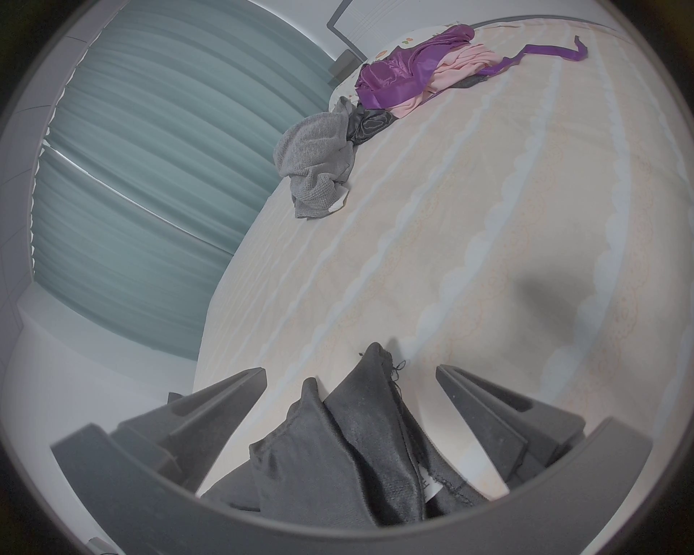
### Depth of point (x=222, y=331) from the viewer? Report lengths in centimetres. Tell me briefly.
Somewhere near 50.5 centimetres.

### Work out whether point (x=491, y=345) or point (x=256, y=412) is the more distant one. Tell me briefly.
Point (x=256, y=412), by depth.

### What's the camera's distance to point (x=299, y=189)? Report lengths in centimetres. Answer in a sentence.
That's 25.7 centimetres.

